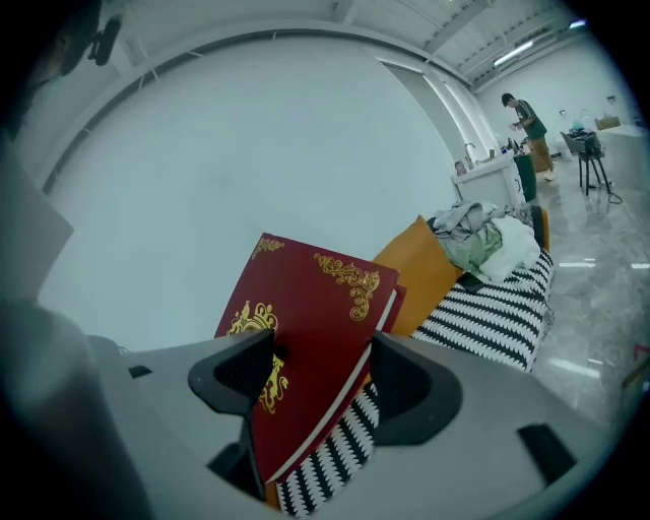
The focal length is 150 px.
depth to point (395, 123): 85.2 cm.
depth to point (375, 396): 39.7 cm.
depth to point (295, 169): 66.8 cm.
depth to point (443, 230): 72.1 cm.
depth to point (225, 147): 56.9 cm.
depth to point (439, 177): 96.1 cm.
